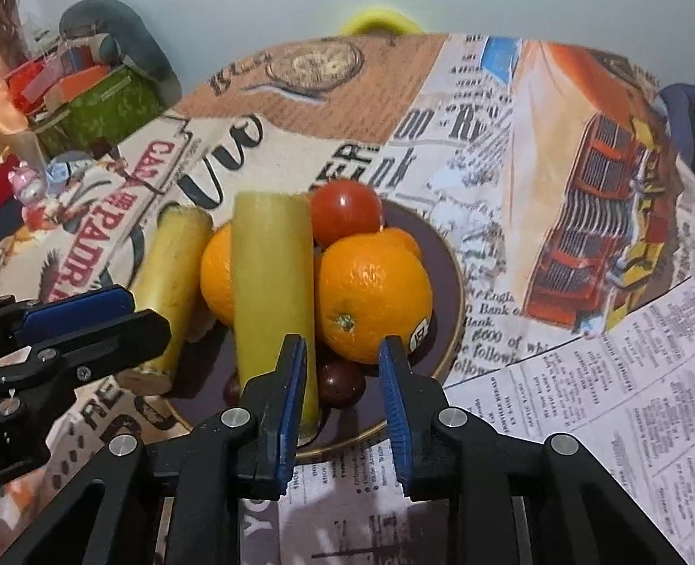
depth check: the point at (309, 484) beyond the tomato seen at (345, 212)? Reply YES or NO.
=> NO
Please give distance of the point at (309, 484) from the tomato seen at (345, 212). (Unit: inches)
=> Around 5.9in, point to point.
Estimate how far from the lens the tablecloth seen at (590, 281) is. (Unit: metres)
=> Roughly 0.196m.
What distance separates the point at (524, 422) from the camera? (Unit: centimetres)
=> It's roughly 16.0cm from the lens.
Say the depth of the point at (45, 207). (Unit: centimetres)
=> It's roughly 31.8cm from the lens.
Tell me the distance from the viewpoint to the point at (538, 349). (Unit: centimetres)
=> The camera is 18.0cm from the point at (538, 349).
